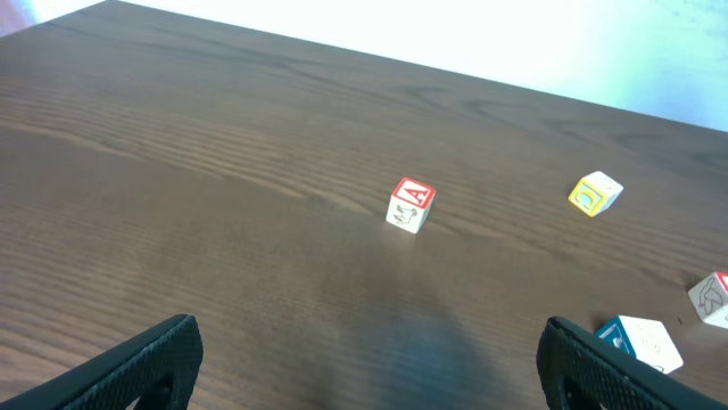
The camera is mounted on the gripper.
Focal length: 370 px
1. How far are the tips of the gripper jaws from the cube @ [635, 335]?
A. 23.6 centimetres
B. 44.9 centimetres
A. 23.6 centimetres
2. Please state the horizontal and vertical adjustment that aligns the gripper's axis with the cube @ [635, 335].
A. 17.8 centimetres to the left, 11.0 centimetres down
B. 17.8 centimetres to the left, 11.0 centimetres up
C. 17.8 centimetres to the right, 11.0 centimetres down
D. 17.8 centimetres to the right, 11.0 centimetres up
C. 17.8 centimetres to the right, 11.0 centimetres down
